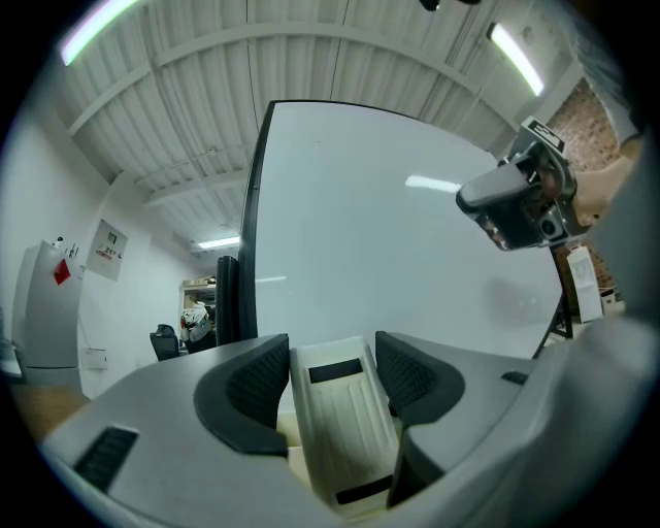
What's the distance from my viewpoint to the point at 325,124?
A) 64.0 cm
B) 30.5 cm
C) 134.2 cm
B
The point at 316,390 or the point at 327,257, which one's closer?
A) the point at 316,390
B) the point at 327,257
A
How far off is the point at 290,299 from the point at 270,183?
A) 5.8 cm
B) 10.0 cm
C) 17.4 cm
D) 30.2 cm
C
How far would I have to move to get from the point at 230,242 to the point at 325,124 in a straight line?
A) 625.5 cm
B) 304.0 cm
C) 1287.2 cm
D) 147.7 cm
B
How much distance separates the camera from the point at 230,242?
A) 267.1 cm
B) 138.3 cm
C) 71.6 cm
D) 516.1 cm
A
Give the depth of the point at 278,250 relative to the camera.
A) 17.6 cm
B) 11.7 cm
A
